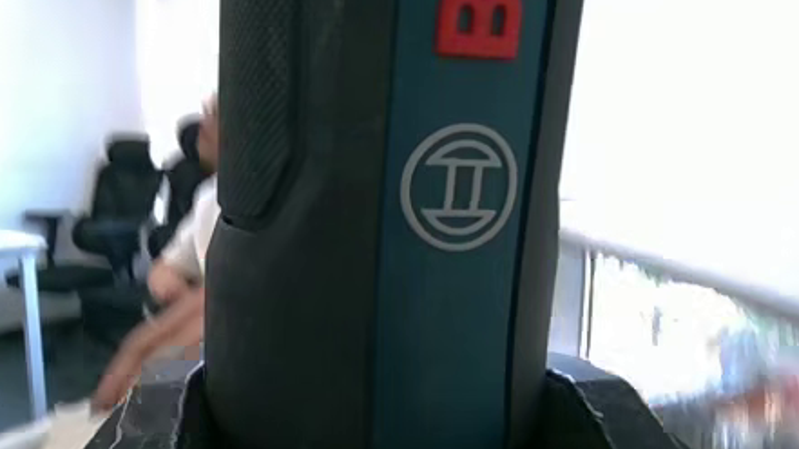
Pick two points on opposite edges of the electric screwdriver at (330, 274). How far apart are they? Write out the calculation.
Real size ≈ 3.5 cm
Edge pixels: (207, 269), (551, 285)
Apparent size = √((551 − 207)² + (285 − 269)²) = 344 px
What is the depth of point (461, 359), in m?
0.068
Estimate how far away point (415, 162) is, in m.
0.061
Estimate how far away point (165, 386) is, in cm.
7.6
